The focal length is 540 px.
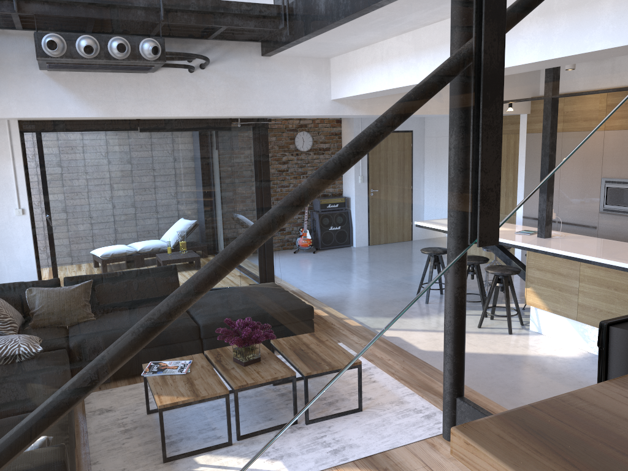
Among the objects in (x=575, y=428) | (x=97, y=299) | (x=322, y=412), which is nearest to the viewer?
(x=97, y=299)

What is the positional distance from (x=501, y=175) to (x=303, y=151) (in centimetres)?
23

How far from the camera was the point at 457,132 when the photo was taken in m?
0.54

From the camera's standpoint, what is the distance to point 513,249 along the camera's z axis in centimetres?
795

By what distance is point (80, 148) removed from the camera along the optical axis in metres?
0.40

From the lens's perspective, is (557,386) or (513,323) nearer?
(557,386)

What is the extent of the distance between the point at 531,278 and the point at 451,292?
17.0ft

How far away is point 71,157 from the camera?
40 cm

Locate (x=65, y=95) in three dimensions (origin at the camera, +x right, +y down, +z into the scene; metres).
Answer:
(-0.18, -0.11, 0.39)

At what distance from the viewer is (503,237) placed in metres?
5.78

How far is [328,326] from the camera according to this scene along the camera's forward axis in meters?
0.51

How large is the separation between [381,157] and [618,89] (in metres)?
0.33

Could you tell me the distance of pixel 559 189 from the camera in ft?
23.3

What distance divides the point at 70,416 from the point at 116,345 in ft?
0.21

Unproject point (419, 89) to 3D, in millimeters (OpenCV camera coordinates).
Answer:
(100, -146, 516)

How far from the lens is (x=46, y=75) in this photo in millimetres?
385

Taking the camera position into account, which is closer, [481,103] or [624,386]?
[481,103]

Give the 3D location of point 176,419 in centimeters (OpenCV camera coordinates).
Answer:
(-12, 15, 47)

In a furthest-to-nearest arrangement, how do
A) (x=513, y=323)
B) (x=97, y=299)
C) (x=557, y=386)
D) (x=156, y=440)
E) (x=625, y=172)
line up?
(x=625, y=172), (x=513, y=323), (x=557, y=386), (x=156, y=440), (x=97, y=299)

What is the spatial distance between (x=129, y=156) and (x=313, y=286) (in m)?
0.19

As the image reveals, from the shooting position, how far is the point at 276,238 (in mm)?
478

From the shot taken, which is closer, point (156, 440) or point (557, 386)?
point (156, 440)

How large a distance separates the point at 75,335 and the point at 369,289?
10.3 inches
